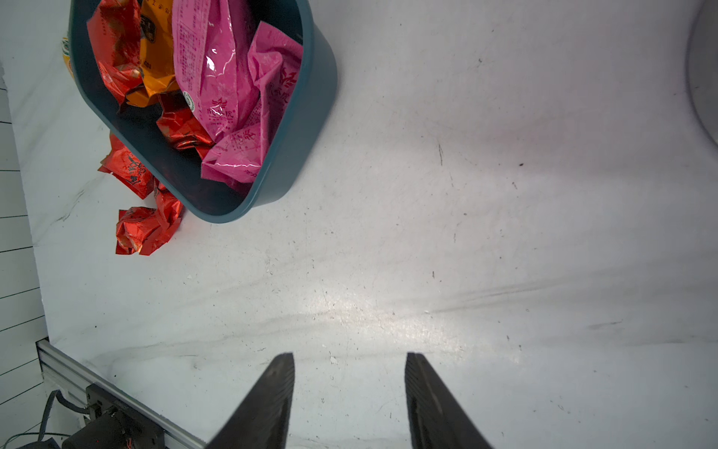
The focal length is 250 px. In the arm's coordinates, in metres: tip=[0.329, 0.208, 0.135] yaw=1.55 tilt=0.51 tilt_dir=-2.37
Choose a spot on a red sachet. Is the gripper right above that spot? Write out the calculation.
Red sachet: at (120, 162)
Spot straight below the gripper: (407, 275)
Gap right in the image ≈ -0.297 m
Gap up in the image ≈ 0.091 m
Image right, in the arm's axes = (cos(yaw), sin(yaw)) = (cos(1.55), sin(1.55)) = (0.021, 1.000)
Image up, in the arm's axes = (-sin(yaw), cos(yaw)) = (-1.000, 0.021)
Move = gap right × image right + gap up × image up = -0.297 × (0.021, 1.000) + 0.091 × (-1.000, 0.021) = (-0.097, -0.295) m
New position = tip + move = (0.329, 0.208) + (-0.097, -0.295) = (0.232, -0.087) m
Distance to move = √((-0.097)² + (-0.295)²) = 0.311 m
Lined up (within 0.02 m)? 0.311 ≥ 0.02, so no
